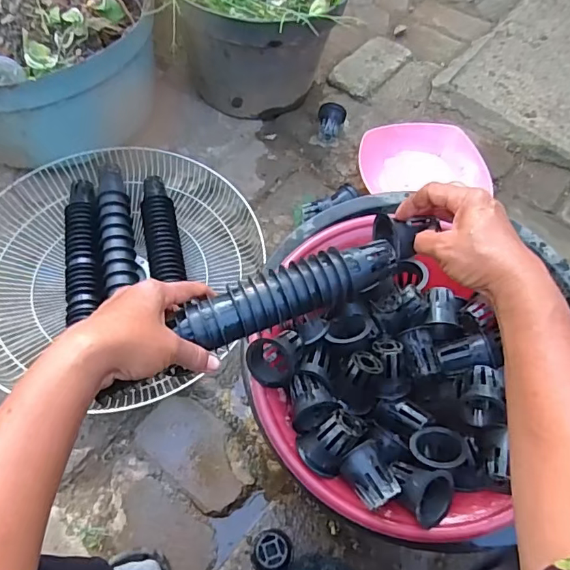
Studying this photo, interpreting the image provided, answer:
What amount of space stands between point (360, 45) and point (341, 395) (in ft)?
2.939

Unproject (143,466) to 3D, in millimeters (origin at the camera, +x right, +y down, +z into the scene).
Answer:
(-190, 244, 659)

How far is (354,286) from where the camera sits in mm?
417

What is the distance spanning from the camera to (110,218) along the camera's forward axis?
769 mm

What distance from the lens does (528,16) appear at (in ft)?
3.828

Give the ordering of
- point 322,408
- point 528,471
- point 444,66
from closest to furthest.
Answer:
point 528,471, point 322,408, point 444,66

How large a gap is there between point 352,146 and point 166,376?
0.560 metres

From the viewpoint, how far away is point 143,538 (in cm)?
61.7

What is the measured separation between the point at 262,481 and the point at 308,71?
0.717m

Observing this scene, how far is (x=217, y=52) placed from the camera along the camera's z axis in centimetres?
82.7

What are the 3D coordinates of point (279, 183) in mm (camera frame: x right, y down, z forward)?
(-11, -186, 895)

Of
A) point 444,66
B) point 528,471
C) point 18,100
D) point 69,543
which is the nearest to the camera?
point 528,471

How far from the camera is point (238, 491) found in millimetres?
650

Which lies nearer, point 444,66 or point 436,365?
point 436,365

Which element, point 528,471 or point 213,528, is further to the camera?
point 213,528

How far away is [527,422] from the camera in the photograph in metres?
0.298

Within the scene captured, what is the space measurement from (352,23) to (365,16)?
0.042 m

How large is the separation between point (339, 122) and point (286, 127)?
0.106m

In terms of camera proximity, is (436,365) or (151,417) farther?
(151,417)

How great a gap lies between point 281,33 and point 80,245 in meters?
0.453

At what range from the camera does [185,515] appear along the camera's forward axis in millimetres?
632

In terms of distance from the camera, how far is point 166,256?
0.749 meters

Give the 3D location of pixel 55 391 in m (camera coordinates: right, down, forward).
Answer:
(-0.128, 0.059, 0.272)
